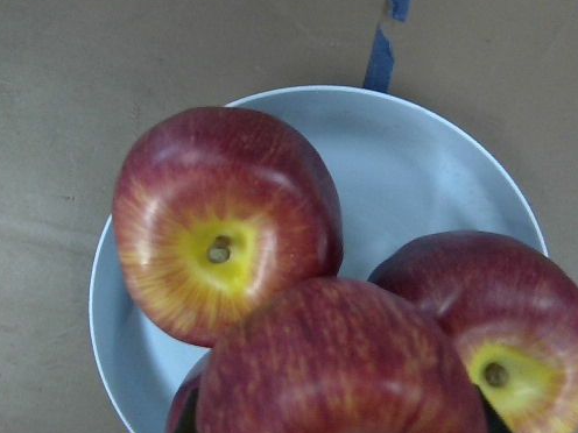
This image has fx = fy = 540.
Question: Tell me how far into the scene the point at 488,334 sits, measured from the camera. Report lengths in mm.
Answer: Approx. 156mm

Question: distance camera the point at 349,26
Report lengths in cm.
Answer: Approx. 20.9cm

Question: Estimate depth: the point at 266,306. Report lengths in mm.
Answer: Approx. 130mm

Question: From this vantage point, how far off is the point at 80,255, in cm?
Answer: Approx. 23.2cm

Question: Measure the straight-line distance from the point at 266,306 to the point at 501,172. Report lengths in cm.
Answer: Approx. 11.0cm

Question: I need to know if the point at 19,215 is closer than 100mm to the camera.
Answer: No

